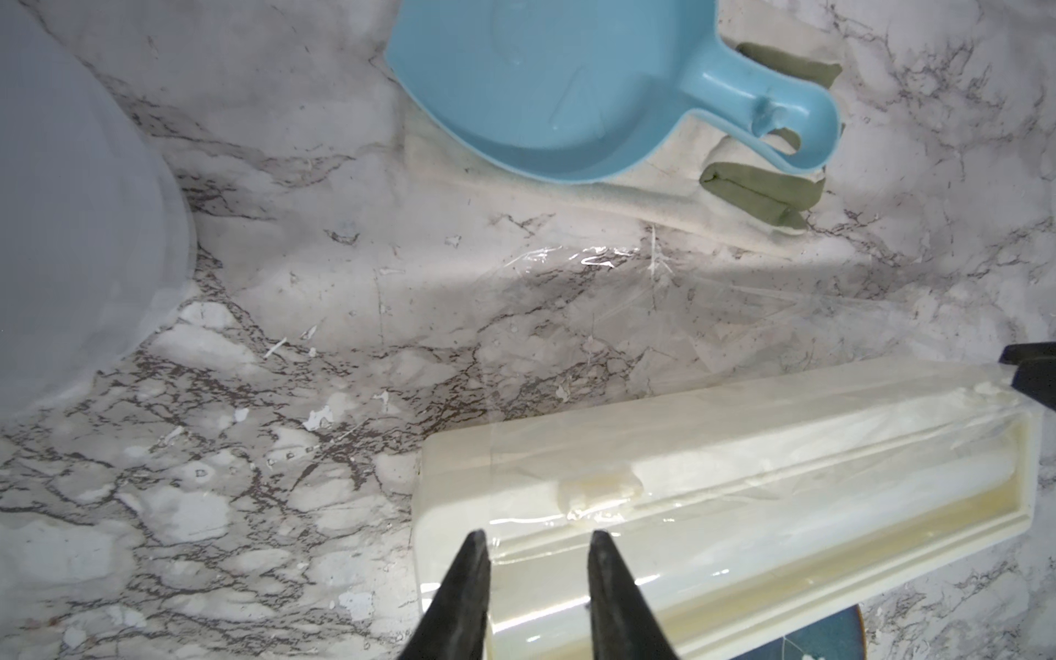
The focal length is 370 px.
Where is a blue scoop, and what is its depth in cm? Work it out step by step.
Position in the image: (562, 86)
Edge pixels: (407, 91), (826, 91)
Size in the image = 826 − 407 = 419 px
Real size ≈ 19.4 cm
Distance from the camera = focal length × real size ÷ size in the image = 370 × 19.4 ÷ 419 = 17.1 cm
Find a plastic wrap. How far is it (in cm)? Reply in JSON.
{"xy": [742, 482], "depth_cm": 15.5}
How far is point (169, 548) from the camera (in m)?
0.159
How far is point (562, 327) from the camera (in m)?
0.203
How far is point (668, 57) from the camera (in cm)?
17.3
